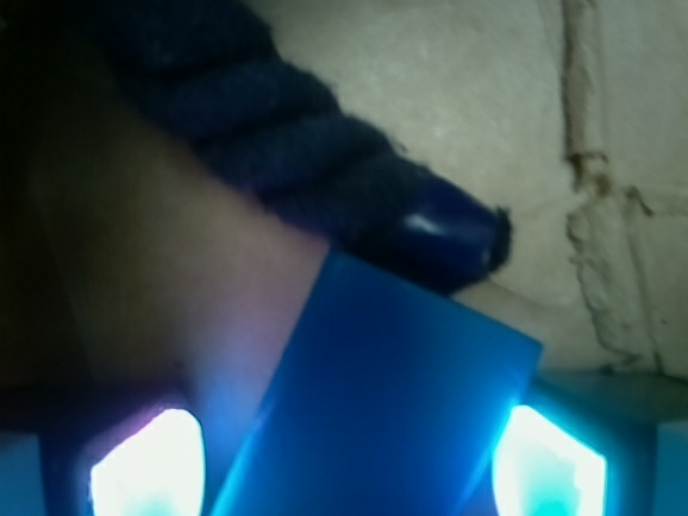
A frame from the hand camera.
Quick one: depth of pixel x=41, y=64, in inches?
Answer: Approximately 2.7 in
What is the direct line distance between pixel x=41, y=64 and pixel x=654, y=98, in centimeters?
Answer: Approximately 10.7 cm
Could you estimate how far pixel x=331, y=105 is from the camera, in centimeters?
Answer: Approximately 6.4 cm
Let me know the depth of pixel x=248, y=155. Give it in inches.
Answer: Approximately 2.4 in
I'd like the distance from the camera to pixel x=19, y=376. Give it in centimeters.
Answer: Approximately 7.2 cm
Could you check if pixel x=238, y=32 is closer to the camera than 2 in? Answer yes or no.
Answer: No
